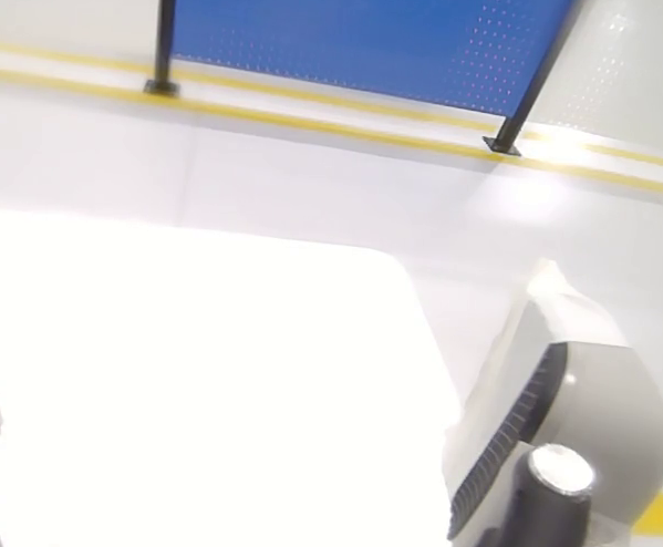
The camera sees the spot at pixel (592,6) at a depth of 2.05 m.
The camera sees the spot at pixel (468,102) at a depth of 2.20 m.
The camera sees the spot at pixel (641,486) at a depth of 0.09 m.
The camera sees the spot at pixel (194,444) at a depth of 0.30 m.
